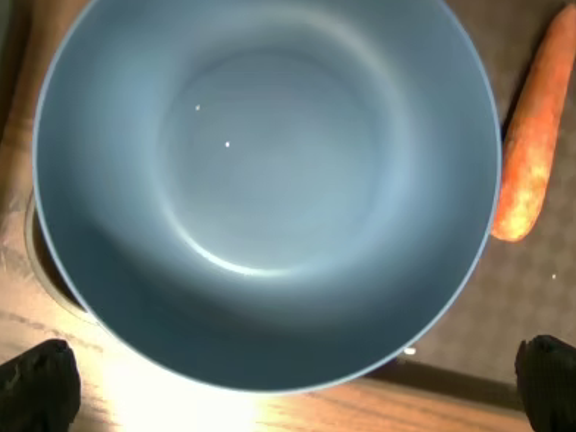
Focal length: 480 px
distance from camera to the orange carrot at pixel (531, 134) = 25.2 centimeters
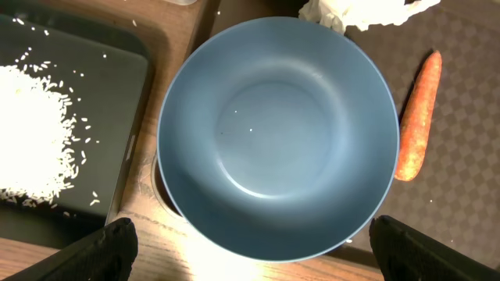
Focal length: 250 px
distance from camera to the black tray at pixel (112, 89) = 23.6 centimeters
